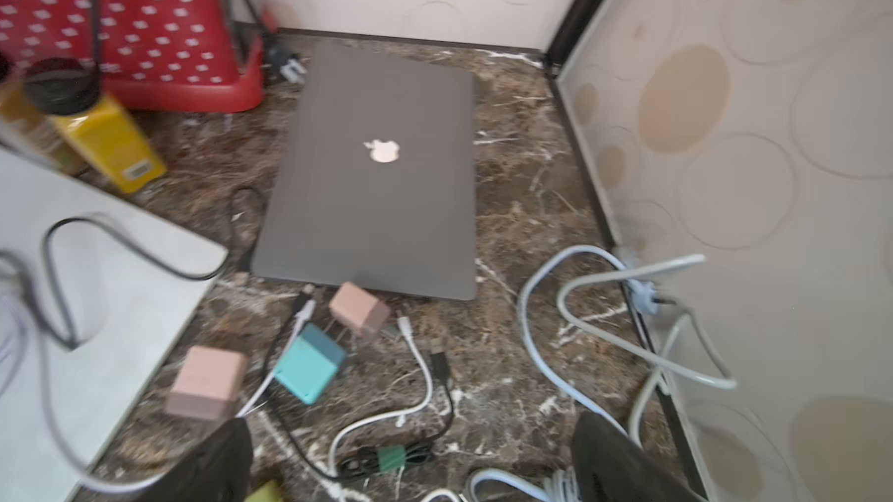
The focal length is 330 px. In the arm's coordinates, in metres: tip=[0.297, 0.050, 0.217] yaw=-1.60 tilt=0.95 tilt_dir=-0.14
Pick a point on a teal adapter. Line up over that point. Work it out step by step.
Teal adapter: at (308, 365)
Going straight down, the gripper lands at: (376, 430)
Offset right in the picture ≈ -0.057 m
Offset up in the picture ≈ 0.042 m
Picture right, in the arm's axes = (cos(yaw), sin(yaw)) = (cos(-1.60), sin(-1.60)) = (-0.029, -1.000)
Picture up, in the arm's axes = (-sin(yaw), cos(yaw)) = (1.000, -0.029)
Move = offset right * picture right + offset up * picture up = -0.057 * (-0.029, -1.000) + 0.042 * (1.000, -0.029) = (0.044, 0.056) m
Target = tip + move = (0.297, 0.050) + (0.044, 0.056) = (0.341, 0.106) m
Length of the move = sqrt(0.044^2 + 0.056^2) = 0.071 m
Lined up before the move (within 0.02 m)? 0.071 >= 0.02, so no
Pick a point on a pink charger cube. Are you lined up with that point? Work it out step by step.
Pink charger cube: at (202, 396)
Going straight down, the gripper lands at: (376, 430)
Offset right in the picture ≈ -0.130 m
Offset up in the picture ≈ 0.019 m
Picture right, in the arm's axes = (cos(yaw), sin(yaw)) = (cos(-1.60), sin(-1.60)) = (-0.029, -1.000)
Picture up, in the arm's axes = (-sin(yaw), cos(yaw)) = (1.000, -0.029)
Move = offset right * picture right + offset up * picture up = -0.130 * (-0.029, -1.000) + 0.019 * (1.000, -0.029) = (0.023, 0.129) m
Target = tip + move = (0.297, 0.050) + (0.023, 0.129) = (0.320, 0.179) m
Length of the move = sqrt(0.023^2 + 0.129^2) = 0.131 m
Lined up (within 0.02 m)? 0.131 >= 0.02, so no
